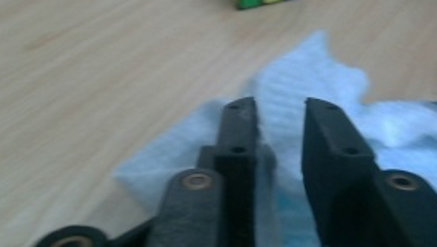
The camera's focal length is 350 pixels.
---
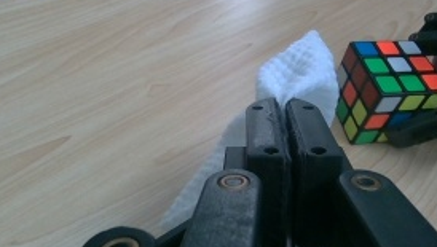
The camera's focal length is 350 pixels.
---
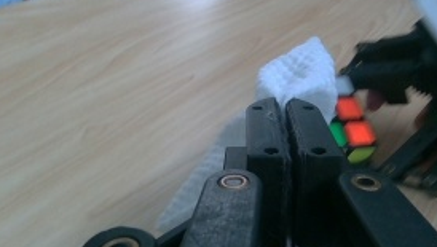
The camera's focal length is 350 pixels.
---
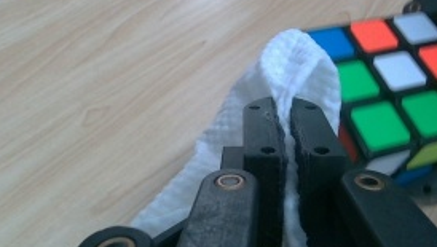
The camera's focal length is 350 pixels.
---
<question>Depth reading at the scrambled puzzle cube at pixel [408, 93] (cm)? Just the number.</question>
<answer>10.9</answer>
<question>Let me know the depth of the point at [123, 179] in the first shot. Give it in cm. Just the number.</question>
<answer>19.0</answer>
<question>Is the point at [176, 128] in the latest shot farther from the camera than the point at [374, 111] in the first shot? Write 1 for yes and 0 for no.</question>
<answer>1</answer>
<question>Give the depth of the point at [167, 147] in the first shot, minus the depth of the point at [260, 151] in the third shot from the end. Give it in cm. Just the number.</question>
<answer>11.5</answer>
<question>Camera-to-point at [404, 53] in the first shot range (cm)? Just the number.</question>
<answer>24.0</answer>
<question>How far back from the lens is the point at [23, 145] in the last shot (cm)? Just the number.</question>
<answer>22.5</answer>
